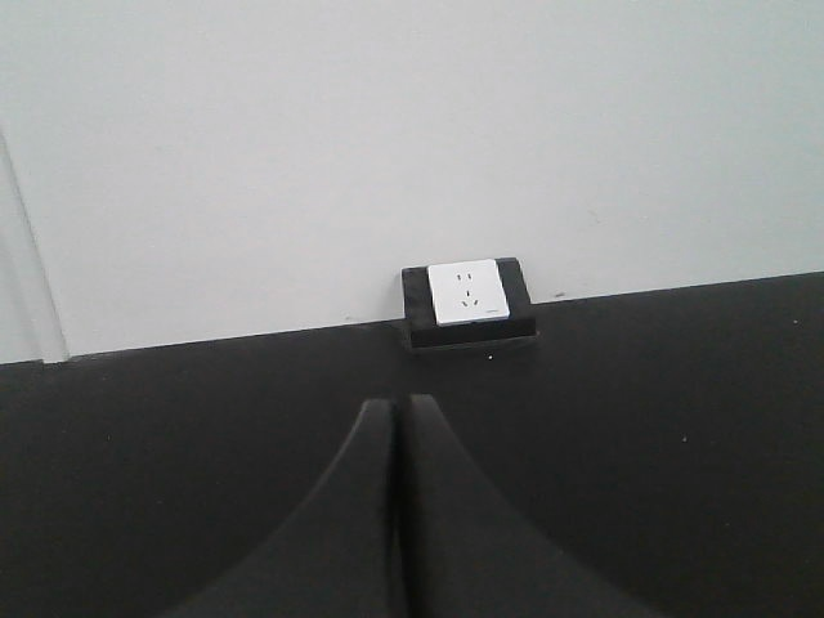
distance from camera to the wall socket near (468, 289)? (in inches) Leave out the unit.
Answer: 30.0
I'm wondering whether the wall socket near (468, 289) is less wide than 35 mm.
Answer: No
